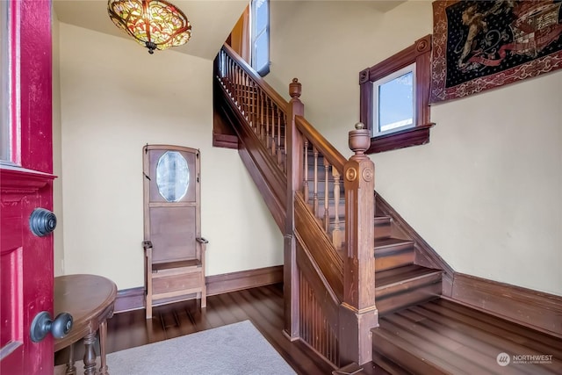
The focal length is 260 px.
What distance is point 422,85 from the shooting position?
2.30 meters

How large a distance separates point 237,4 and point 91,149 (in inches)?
77.6

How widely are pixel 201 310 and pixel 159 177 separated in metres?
1.52

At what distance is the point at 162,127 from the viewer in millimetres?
3004

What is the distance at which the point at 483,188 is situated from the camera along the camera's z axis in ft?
6.26

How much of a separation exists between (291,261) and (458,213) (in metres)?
1.37

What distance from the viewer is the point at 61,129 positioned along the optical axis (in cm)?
249

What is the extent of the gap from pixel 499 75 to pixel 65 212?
12.4 ft

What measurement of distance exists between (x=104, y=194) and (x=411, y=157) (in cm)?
304

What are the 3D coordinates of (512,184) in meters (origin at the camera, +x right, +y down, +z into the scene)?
(1.56, -0.02, 1.77)

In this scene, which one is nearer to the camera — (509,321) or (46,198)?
(46,198)

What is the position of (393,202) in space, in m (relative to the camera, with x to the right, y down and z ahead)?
(1.10, 0.15, 2.57)

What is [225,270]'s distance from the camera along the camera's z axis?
10.8 ft

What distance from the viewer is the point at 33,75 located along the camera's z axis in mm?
613

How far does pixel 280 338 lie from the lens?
86.5 inches

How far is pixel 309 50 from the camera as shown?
3.65 meters

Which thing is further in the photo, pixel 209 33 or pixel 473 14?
pixel 209 33

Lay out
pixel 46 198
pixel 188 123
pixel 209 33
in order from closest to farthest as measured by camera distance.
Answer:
pixel 46 198, pixel 209 33, pixel 188 123

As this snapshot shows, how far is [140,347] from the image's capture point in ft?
6.91

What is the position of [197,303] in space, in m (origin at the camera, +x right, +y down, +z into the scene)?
(-0.94, 1.29, 2.94)

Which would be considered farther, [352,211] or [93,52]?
[93,52]

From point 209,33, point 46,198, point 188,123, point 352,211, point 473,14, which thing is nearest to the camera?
point 46,198

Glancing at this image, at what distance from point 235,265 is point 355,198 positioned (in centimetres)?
227
